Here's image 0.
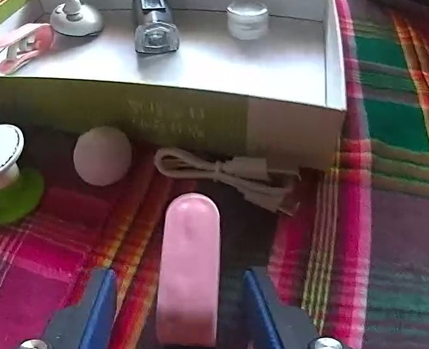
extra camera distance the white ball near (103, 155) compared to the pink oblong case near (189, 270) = 4.0 cm.
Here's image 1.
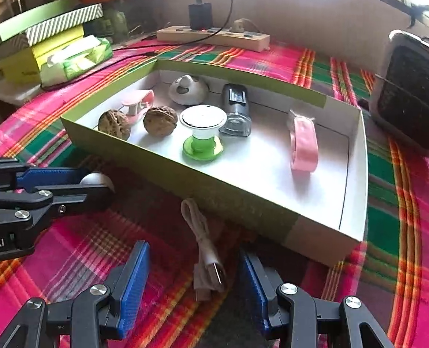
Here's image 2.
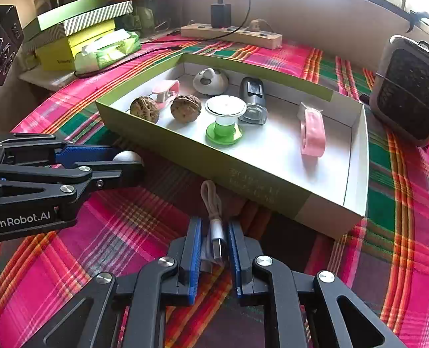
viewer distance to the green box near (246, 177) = 12.6 cm.
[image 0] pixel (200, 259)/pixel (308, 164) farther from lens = Pixel (308, 164).
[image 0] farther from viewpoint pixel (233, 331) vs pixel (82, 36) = Pixel (82, 36).
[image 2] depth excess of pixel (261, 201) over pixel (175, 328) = 4.5 cm.
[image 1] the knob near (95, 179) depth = 13.3 cm.
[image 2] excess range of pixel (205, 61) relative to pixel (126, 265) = 12.5 cm.
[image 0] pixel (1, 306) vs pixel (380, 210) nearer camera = Pixel (1, 306).
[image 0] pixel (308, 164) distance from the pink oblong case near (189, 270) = 7.4 cm.
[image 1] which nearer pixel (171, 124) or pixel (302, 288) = Pixel (302, 288).
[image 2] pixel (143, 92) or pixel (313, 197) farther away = Pixel (143, 92).
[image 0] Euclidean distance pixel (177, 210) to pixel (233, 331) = 4.6 cm.
